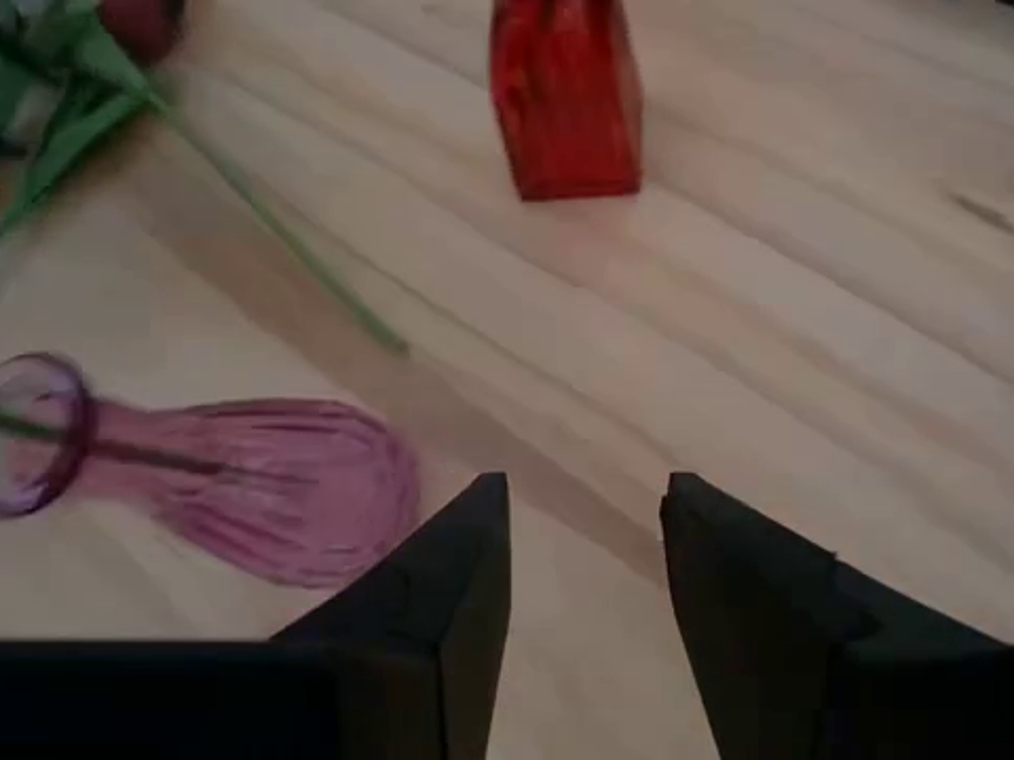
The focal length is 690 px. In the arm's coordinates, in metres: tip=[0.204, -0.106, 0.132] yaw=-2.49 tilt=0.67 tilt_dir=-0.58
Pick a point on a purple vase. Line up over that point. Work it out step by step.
Purple vase: pixel (208, 476)
Where the gripper would land: (657, 538)
Error right in the image ≈ -0.182 m
Error up in the image ≈ 0.025 m
Image right, in the arm's axes = (cos(yaw), sin(yaw)) = (cos(-2.49), sin(-2.49)) = (-0.795, -0.606)
Image up, in the arm's axes = (-sin(yaw), cos(yaw)) = (0.606, -0.795)
Move = error right · image right + error up · image up = -0.182 · (-0.795, -0.606) + 0.025 · (0.606, -0.795) = (0.160, 0.090) m
Goal = tip + move = (0.204, -0.106) + (0.160, 0.090) = (0.364, -0.016) m
Length of the move = √(0.160² + 0.090²) = 0.184 m
Already lined up (within 0.02 m)? 0.184 ≥ 0.02, so no
